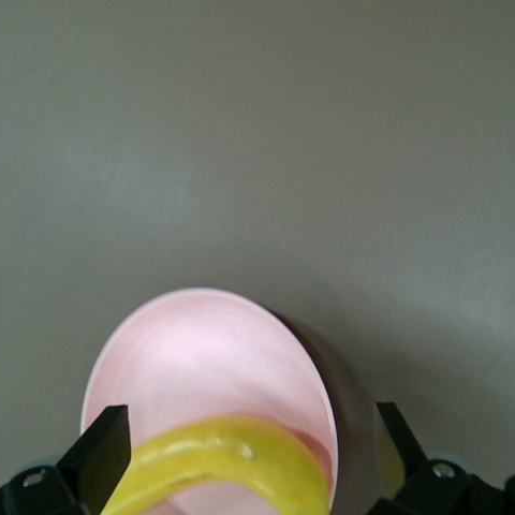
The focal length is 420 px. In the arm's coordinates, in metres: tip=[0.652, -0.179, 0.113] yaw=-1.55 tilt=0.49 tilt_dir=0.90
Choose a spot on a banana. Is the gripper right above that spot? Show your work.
Banana: pixel (251, 451)
Going straight down, the gripper lands at: (321, 384)
Offset right in the picture: about -0.034 m
Offset up in the picture: about -0.034 m
Picture right, in the arm's axes = (cos(yaw), sin(yaw)) = (cos(-1.55), sin(-1.55)) = (0.021, -1.000)
Picture up, in the arm's axes = (-sin(yaw), cos(yaw)) = (1.000, 0.021)
Move = offset right * picture right + offset up * picture up = -0.034 * (0.021, -1.000) + (-0.034) * (1.000, 0.021) = (-0.035, 0.033) m
Goal = tip + move = (0.652, -0.179) + (-0.035, 0.033) = (0.617, -0.146) m
Distance to move = sqrt((-0.035)^2 + 0.033^2) = 0.048 m
Lined up (within 0.02 m)? 0.048 >= 0.02, so no
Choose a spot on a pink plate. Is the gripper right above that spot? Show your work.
Pink plate: pixel (199, 353)
Going straight down, the gripper lands at: (321, 384)
Offset right in the picture: about -0.097 m
Offset up in the picture: about 0.018 m
Picture right, in the arm's axes = (cos(yaw), sin(yaw)) = (cos(-1.55), sin(-1.55)) = (0.021, -1.000)
Picture up, in the arm's axes = (-sin(yaw), cos(yaw)) = (1.000, 0.021)
Move = offset right * picture right + offset up * picture up = -0.097 * (0.021, -1.000) + 0.018 * (1.000, 0.021) = (0.016, 0.097) m
Goal = tip + move = (0.652, -0.179) + (0.016, 0.097) = (0.668, -0.082) m
Distance to move = sqrt(0.016^2 + 0.097^2) = 0.098 m
Lined up (within 0.02 m)? 0.098 >= 0.02, so no
